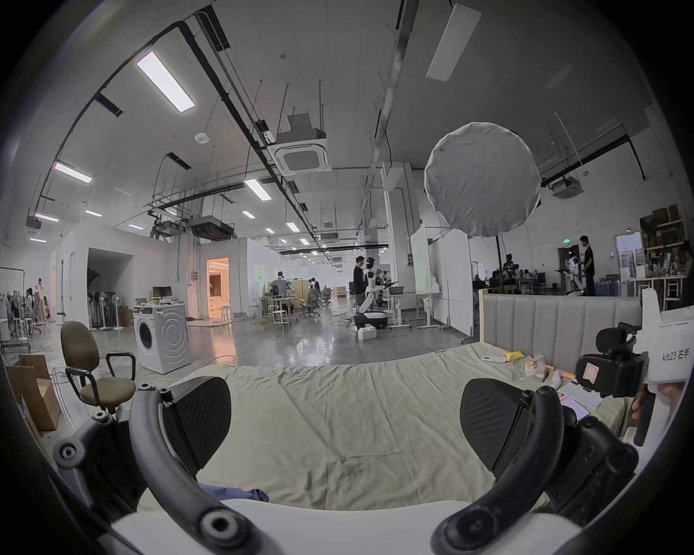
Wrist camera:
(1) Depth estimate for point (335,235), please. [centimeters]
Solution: 821
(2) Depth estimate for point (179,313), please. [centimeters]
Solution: 208
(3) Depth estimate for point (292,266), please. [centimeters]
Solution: 773
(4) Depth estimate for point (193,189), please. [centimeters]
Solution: 585
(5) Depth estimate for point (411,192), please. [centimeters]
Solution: 637
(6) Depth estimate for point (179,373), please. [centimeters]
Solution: 181
